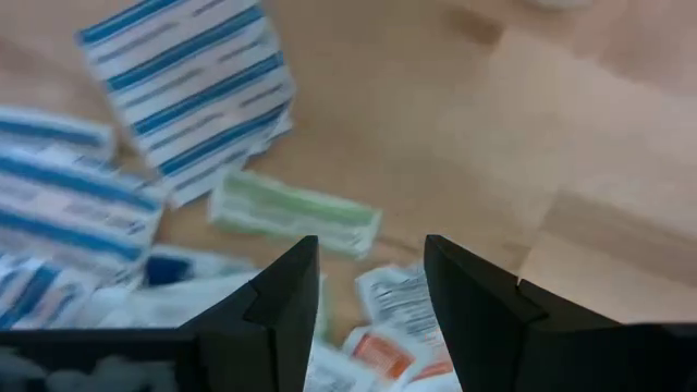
Question: Is it wrong to say that the red-printed packet at (380, 348) sits left of the blue-striped packet at (192, 88) from the camera's point of view?
Answer: Yes.

Question: Measuring distance in pixels from the image's bottom edge, which of the red-printed packet at (380, 348) or the green strip is closer?
Answer: The red-printed packet.

Question: Pulling the blue-striped packet at (192, 88) toward the side edge of the photo it's closest to: left or right?
Answer: Left.

